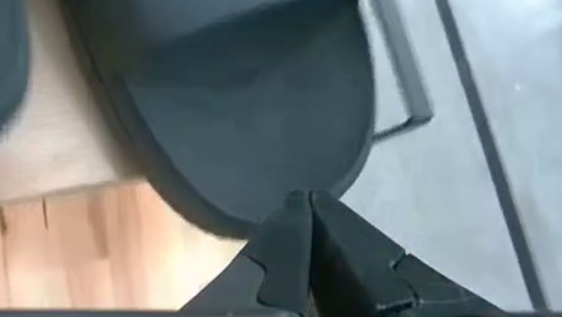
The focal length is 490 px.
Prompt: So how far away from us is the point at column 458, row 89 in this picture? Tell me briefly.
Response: Looking through the camera, the point at column 458, row 89 is about 1817 millimeters away.

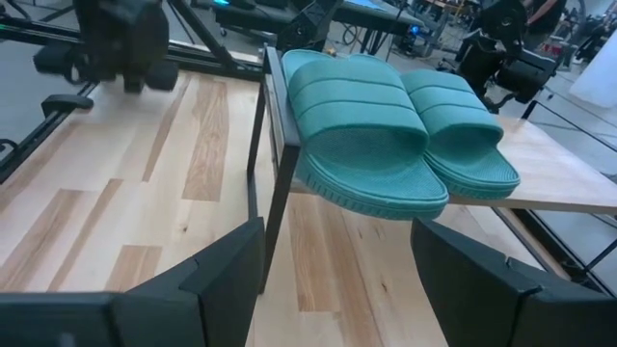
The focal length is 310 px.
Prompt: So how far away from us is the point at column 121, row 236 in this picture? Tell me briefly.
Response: Looking through the camera, the point at column 121, row 236 is about 321 millimeters away.

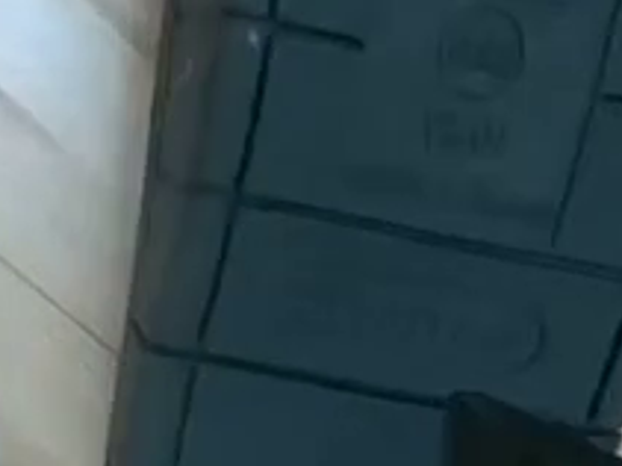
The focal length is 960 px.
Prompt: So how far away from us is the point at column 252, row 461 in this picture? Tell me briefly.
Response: Looking through the camera, the point at column 252, row 461 is about 146 millimeters away.

